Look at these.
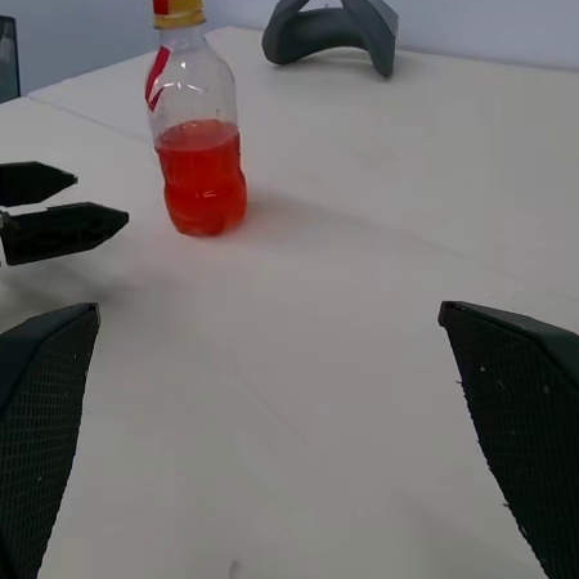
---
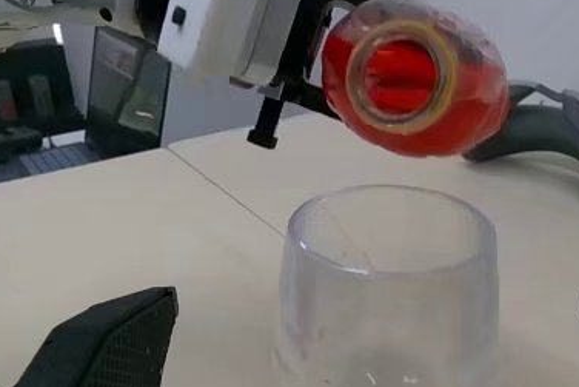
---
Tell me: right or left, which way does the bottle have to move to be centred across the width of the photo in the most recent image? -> left
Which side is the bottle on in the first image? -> left
